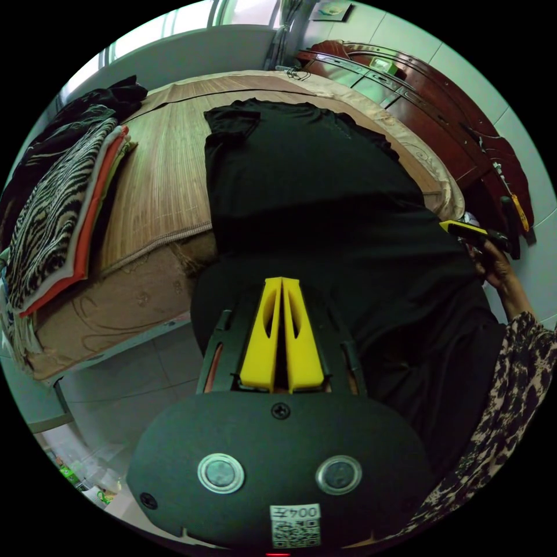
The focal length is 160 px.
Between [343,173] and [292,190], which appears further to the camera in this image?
[343,173]

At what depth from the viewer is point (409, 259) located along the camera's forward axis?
0.901ft

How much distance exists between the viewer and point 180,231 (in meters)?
0.199

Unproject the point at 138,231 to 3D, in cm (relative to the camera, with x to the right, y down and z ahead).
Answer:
(-22.1, -8.1, 18.8)

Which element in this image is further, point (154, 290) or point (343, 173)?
point (343, 173)

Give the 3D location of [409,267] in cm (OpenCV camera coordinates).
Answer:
(25.9, -3.3, 26.9)

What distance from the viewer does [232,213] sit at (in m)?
0.219

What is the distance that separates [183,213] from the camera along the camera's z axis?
0.208 m

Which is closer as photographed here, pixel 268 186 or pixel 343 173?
pixel 268 186

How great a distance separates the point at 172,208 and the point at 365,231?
34.2 centimetres

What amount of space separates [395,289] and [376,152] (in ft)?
1.490

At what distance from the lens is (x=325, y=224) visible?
0.271 metres

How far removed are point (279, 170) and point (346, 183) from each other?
0.447 ft

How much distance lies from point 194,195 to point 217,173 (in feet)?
0.191

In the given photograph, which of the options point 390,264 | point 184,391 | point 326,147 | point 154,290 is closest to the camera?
point 154,290

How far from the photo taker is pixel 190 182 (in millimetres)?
227

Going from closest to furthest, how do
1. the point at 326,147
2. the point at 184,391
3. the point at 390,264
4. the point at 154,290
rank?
the point at 154,290 < the point at 390,264 < the point at 326,147 < the point at 184,391

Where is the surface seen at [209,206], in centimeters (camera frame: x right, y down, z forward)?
(-10.5, -11.5, 21.3)

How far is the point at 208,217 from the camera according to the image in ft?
0.702

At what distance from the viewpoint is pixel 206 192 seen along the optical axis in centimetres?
22.6

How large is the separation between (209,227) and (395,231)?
0.358 metres

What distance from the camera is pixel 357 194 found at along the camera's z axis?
0.277 metres

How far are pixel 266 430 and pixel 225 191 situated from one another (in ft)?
0.927
